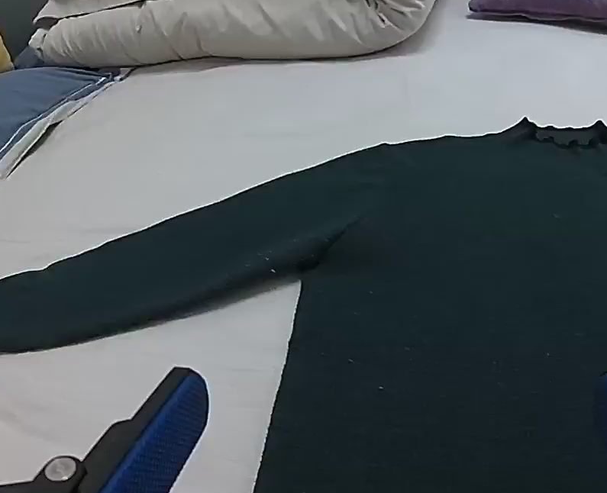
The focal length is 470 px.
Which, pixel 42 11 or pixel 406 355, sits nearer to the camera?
pixel 406 355

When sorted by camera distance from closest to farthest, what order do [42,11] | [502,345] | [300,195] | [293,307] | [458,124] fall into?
1. [502,345]
2. [293,307]
3. [300,195]
4. [458,124]
5. [42,11]

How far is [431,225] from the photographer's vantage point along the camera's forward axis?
0.344 meters

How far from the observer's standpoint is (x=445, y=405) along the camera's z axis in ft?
0.745

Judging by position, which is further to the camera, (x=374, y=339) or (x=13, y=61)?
(x=13, y=61)

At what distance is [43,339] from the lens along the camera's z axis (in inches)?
13.41

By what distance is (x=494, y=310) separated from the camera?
26.9 cm

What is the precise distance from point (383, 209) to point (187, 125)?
0.348m

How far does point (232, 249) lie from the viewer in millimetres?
367

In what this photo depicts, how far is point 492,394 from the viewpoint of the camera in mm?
225

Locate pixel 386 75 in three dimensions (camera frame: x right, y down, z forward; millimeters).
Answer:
(112, -242, 625)

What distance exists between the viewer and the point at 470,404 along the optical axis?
223mm

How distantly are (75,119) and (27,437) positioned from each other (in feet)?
1.994

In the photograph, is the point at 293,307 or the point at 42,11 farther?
the point at 42,11

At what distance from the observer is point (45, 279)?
0.393 m

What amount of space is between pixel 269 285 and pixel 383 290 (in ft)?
0.307

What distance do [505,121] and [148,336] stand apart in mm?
432

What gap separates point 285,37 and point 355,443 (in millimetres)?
636

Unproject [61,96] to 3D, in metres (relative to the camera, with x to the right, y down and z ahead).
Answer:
(-0.464, -0.268, 0.763)

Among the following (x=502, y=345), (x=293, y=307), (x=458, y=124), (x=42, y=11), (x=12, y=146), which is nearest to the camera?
(x=502, y=345)

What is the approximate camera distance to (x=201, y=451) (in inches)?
10.14

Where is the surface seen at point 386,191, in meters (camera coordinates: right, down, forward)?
(0.070, -0.047, 0.390)

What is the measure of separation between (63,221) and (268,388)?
1.124 ft
